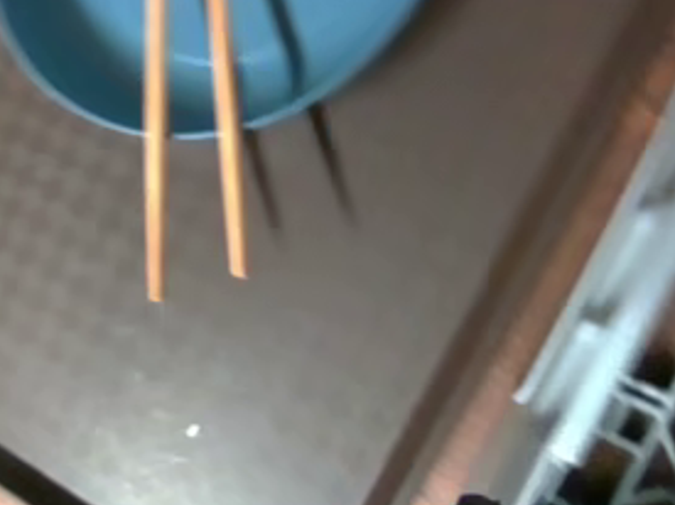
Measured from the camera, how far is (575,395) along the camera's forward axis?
24.6 centimetres

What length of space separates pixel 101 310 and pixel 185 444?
0.075m

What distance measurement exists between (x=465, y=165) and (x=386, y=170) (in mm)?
32

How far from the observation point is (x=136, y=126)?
33.5cm

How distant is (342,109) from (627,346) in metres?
0.165

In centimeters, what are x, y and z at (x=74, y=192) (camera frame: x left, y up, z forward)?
(12.8, 3.0, 37.5)

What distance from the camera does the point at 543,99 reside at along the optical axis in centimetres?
34.4

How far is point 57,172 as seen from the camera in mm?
376

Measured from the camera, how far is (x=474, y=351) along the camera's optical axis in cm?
34.1

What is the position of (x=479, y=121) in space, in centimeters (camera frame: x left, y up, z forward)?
(-5.6, 5.4, 34.7)

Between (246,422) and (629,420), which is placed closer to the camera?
(629,420)

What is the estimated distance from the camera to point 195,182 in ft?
1.198

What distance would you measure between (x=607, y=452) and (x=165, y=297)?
0.192 meters

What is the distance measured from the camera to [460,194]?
34.7cm

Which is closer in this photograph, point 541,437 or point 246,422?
point 541,437

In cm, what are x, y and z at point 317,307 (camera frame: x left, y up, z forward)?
(1.0, -2.4, 35.4)

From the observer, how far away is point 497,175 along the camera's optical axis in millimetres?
345

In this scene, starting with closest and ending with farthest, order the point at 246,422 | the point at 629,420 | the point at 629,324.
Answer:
the point at 629,324 < the point at 629,420 < the point at 246,422

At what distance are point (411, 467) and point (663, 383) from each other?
0.327 ft

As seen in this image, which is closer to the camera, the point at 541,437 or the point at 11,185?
the point at 541,437

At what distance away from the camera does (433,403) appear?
344 millimetres

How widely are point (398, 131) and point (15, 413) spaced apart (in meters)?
0.228

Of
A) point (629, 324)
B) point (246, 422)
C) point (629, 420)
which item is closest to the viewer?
point (629, 324)
